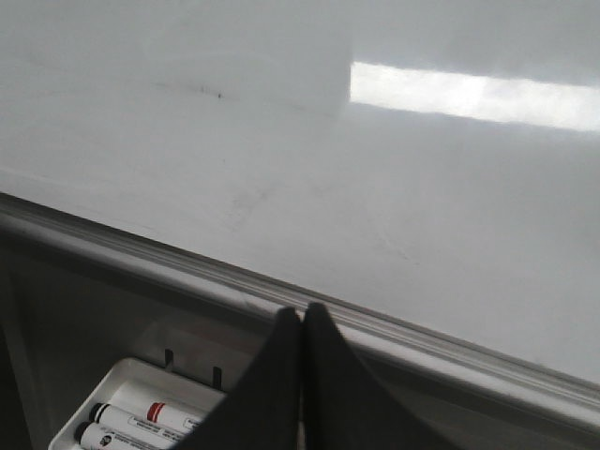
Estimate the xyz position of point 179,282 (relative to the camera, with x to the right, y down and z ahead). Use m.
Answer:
(-0.064, 0.035, 0.237)

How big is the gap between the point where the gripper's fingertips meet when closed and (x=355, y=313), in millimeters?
114

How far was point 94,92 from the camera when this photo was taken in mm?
277

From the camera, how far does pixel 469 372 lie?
20.7cm

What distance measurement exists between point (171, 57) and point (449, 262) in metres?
0.197

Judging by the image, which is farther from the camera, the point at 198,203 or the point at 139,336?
the point at 139,336

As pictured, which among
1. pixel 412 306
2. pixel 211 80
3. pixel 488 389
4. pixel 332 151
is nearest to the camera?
pixel 488 389

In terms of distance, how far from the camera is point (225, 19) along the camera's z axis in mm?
277

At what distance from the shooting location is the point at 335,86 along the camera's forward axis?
0.835 ft

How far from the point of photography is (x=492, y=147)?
23.6 centimetres

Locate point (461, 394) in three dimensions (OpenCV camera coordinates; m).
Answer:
(0.078, 0.088, 0.227)

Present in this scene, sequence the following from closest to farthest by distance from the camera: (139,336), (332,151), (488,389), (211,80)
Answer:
(488,389) → (332,151) → (211,80) → (139,336)

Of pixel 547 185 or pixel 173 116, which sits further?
pixel 173 116

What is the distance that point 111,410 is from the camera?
0.328m

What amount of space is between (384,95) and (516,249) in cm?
10.4

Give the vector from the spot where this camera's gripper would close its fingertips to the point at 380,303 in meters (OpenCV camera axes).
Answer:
(0.037, 0.012, 0.109)

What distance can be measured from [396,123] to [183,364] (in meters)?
0.244

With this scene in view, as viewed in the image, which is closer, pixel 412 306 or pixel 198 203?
pixel 412 306

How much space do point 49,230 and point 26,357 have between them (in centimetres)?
20.8

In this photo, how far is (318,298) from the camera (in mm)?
233

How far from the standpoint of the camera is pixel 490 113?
0.240 meters

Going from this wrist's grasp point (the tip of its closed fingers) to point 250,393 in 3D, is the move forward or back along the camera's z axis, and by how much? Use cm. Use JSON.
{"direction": "back", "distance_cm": 4.2}

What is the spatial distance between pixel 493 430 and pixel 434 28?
0.742ft

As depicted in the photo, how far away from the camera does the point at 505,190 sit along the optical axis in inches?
9.07

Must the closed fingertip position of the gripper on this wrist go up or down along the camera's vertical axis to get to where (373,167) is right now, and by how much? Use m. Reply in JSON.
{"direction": "up", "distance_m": 0.057}

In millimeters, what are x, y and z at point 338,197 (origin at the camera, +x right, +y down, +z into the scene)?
(18, -9, 239)

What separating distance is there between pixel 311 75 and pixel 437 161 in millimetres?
85
